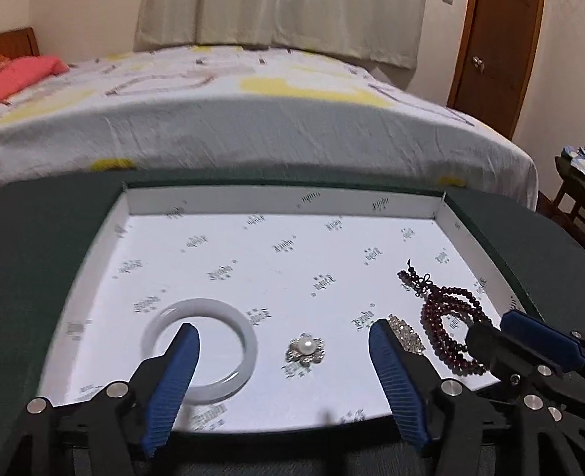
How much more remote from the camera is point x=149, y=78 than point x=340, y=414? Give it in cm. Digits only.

45.7

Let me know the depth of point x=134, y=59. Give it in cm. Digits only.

102.7

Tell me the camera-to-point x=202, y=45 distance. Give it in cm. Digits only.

141.8

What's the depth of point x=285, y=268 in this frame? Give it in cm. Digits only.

23.2

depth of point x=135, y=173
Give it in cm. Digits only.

37.9

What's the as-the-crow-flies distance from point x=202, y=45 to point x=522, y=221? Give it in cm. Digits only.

171.5

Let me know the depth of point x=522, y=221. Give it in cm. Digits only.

39.3

